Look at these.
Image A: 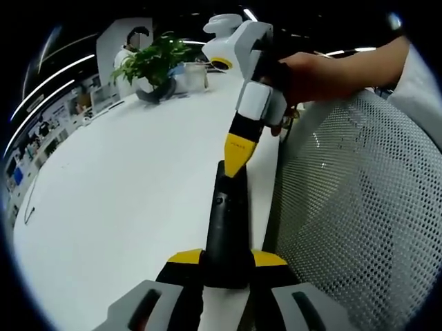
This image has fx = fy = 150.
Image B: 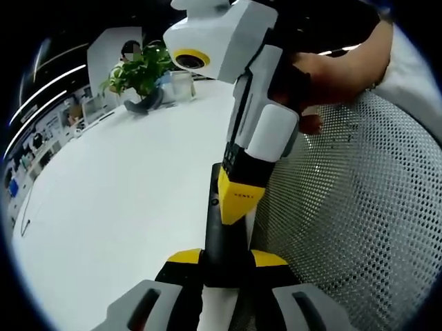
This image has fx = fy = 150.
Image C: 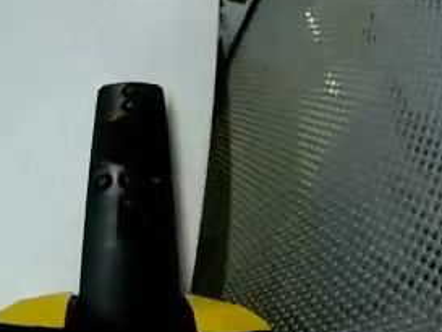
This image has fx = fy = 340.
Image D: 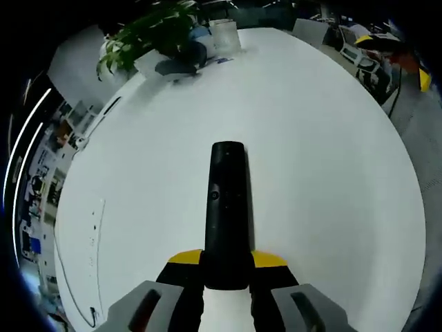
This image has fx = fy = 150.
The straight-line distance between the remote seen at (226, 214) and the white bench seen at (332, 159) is 0.145 m.
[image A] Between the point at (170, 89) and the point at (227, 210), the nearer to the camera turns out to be the point at (227, 210).
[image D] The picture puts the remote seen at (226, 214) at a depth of 0.120 m.
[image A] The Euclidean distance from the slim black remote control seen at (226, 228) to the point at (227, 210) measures 0.017 m.
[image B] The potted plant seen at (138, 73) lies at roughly 0.402 m from the camera.
